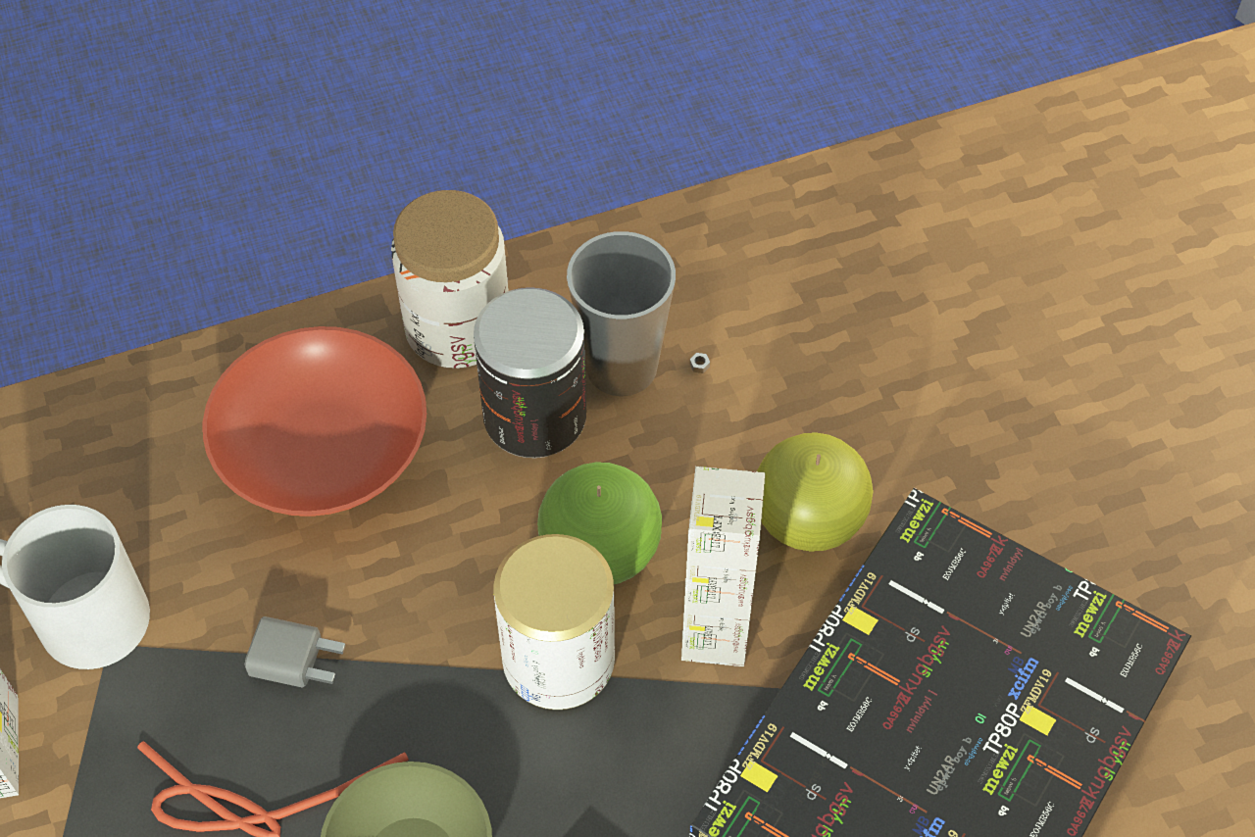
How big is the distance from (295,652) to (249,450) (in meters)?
0.17

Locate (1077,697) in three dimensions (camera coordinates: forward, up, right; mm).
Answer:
(1198, -175, 282)

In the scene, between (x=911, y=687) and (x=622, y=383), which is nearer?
(x=911, y=687)

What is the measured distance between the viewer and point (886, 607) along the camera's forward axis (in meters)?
1.23

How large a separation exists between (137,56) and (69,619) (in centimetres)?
142.0

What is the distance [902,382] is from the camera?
138.6 centimetres

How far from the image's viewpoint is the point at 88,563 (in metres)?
1.29

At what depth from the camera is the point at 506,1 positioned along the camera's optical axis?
2.51 meters

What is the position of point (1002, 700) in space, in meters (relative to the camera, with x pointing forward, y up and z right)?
(1.197, -0.177, 0.235)

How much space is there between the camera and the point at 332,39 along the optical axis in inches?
97.55

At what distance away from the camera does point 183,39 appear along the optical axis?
2478mm

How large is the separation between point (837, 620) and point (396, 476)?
315mm

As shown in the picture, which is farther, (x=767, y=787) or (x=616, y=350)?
(x=616, y=350)

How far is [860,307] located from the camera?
1422 mm

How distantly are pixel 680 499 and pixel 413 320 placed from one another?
0.23 meters

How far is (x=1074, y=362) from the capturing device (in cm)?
139.6

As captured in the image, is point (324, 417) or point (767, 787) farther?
point (324, 417)
